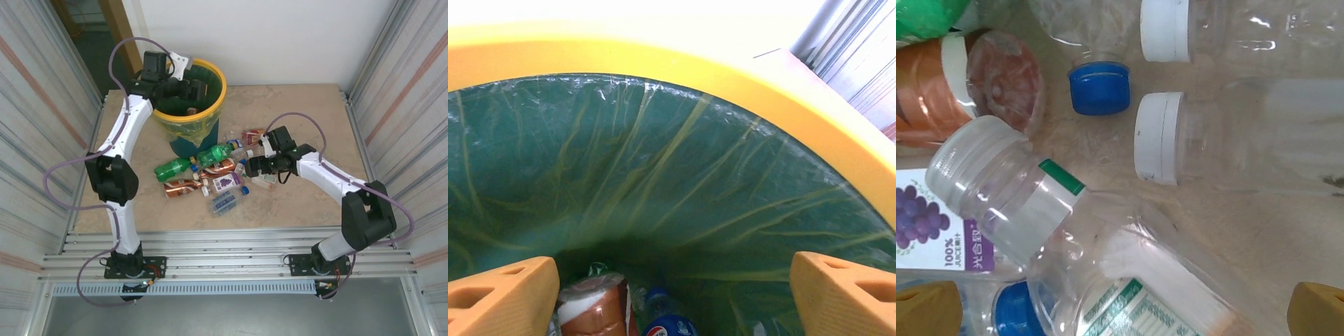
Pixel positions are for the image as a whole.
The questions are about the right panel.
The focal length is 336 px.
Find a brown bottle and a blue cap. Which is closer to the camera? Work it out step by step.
Brown bottle: at (937, 89), depth ≈ 14.4 cm
Blue cap: at (1098, 88), depth ≈ 16.5 cm
Depths: 14.4 < 16.5
Answer: brown bottle
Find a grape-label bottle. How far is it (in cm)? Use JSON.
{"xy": [911, 225], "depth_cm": 17.8}
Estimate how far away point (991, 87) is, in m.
0.151
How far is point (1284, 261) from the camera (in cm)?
16.7
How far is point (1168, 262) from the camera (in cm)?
11.2
